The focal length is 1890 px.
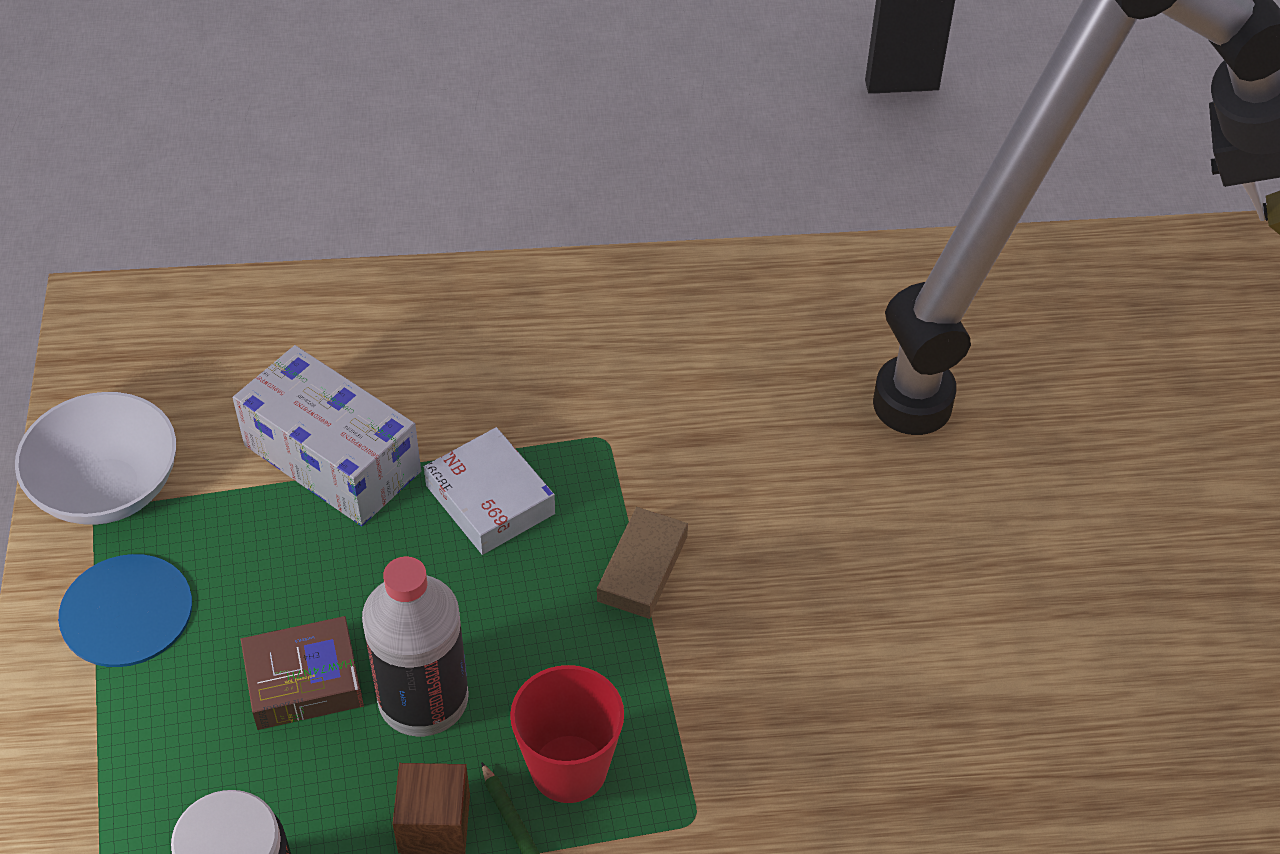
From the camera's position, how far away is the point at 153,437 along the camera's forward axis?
1.59m

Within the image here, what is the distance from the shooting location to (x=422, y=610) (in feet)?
4.39

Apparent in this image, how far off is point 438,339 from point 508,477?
0.19 metres

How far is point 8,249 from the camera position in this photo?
105.68 inches

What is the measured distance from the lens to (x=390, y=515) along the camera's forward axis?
1.56 meters

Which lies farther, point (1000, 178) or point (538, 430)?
point (538, 430)

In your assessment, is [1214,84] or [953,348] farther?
[953,348]

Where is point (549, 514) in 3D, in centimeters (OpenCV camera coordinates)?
(-7.5, 7.3, 156.2)

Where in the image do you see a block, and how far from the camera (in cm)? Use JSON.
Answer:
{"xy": [431, 808], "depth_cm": 134.4}

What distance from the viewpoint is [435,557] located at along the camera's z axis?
153.9 centimetres

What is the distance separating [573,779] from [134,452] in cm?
50.4

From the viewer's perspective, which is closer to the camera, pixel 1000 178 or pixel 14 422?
pixel 1000 178

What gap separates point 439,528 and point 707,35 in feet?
5.33

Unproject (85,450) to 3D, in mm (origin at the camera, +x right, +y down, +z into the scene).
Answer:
(-469, 20, 1593)

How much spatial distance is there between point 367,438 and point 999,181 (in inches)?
21.30

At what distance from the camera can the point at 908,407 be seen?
1600 mm

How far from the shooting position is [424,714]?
1.41m

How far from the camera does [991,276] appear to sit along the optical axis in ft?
5.72
